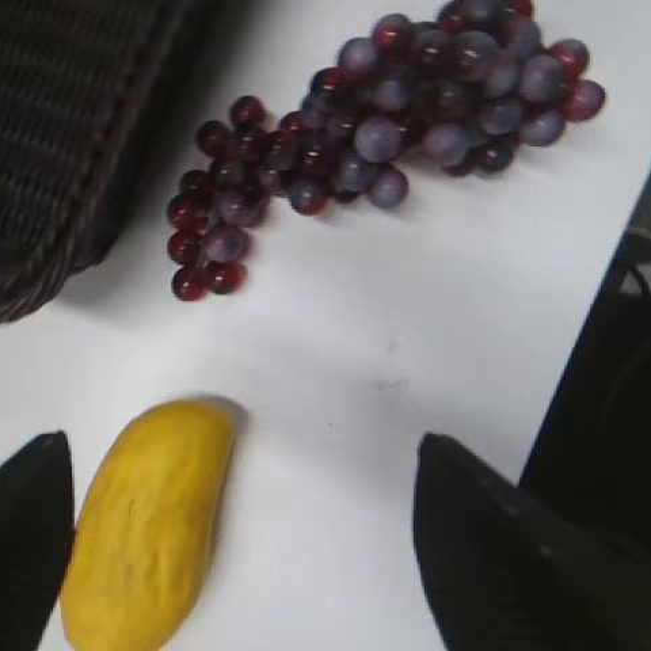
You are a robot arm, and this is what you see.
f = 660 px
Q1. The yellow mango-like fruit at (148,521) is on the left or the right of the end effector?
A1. left

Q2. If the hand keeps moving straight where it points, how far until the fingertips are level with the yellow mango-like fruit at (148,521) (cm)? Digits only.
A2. 13.8

